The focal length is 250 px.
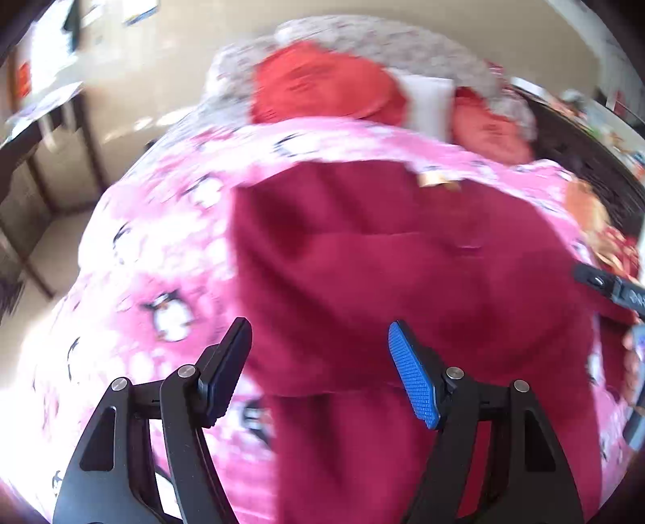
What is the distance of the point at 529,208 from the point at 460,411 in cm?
32.5

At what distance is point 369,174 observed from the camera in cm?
23.1

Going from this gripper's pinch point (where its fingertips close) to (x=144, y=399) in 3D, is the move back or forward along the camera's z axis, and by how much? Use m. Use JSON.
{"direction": "back", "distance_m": 0.071}

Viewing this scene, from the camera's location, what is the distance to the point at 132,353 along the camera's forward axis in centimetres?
14.4

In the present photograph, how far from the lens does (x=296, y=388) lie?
0.148m

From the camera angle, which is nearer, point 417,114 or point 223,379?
point 223,379

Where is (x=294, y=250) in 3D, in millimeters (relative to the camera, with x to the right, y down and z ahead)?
(-18, -10, 188)

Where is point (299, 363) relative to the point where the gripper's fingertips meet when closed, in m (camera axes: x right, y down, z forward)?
(-0.012, 0.030, 0.020)

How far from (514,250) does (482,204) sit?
0.213ft

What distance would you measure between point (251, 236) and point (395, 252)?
0.112 m

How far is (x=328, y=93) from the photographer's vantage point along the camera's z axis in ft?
1.681

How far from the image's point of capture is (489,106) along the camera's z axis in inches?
26.20

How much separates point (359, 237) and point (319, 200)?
0.047 meters

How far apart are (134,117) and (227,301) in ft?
4.563

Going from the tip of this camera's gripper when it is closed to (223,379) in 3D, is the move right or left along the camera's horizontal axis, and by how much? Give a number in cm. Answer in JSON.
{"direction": "left", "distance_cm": 3.3}

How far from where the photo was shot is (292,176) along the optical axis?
21.3 centimetres

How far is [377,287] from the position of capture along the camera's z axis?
6.89 inches

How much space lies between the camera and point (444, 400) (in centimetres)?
6.3

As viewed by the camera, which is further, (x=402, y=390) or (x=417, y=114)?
(x=417, y=114)

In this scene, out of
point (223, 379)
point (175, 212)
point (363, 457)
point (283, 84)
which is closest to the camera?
point (223, 379)

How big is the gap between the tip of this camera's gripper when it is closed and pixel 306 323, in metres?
0.035

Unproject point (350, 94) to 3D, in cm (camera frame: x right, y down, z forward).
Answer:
(7.7, -41.6, 50.6)

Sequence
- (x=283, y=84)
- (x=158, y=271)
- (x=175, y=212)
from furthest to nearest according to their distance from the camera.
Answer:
(x=283, y=84) → (x=175, y=212) → (x=158, y=271)

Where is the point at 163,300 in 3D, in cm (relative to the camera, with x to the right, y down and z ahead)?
(-13.5, 3.2, 18.4)

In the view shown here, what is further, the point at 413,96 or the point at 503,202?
the point at 413,96

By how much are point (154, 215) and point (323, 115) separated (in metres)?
0.463

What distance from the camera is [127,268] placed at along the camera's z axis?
8.58 inches
